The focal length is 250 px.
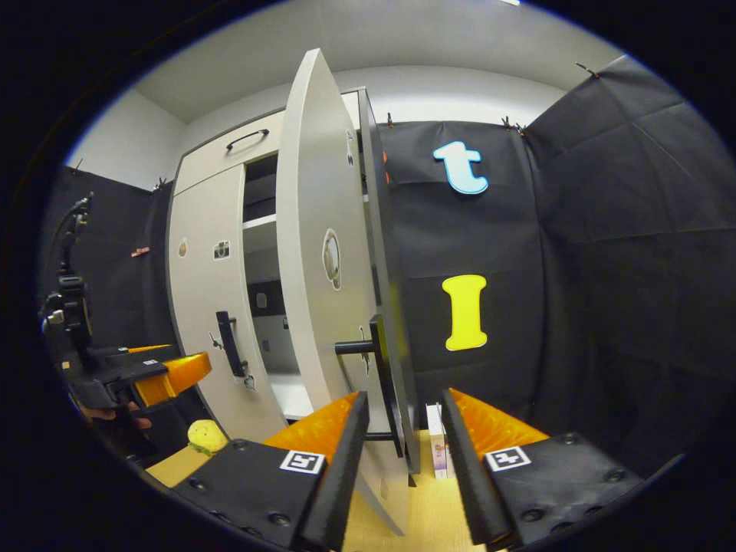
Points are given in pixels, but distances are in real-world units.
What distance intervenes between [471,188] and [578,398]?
78.0 cm

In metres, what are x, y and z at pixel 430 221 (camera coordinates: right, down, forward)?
(0.172, -0.176, 0.658)

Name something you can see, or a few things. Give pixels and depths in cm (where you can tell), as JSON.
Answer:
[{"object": "thin white box", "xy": [436, 441], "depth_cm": 28.0}, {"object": "yellow plush toy", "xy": [204, 437]}, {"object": "wooden floor", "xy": [438, 513]}]

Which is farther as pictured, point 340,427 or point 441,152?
point 441,152

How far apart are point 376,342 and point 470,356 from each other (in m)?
0.669

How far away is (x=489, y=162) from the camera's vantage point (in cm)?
63.5

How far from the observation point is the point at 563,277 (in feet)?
1.756

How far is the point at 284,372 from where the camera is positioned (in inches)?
19.22

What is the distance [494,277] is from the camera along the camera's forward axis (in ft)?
2.104

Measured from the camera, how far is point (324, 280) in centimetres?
11.5

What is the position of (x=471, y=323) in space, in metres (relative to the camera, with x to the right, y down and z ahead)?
(0.294, 0.157, 0.648)

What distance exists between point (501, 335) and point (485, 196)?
481 mm

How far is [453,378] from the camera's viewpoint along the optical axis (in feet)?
2.146

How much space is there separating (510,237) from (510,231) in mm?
22

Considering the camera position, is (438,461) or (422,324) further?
(422,324)

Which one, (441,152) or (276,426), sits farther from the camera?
(441,152)

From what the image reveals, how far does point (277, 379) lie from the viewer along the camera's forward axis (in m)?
0.461

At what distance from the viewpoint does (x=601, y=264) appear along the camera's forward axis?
0.381 meters
